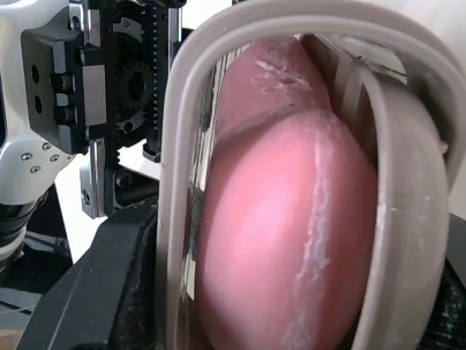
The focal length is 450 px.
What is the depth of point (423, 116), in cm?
6.3
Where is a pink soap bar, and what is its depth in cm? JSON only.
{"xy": [291, 187], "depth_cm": 5.7}
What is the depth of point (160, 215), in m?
0.068
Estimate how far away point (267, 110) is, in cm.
6.9
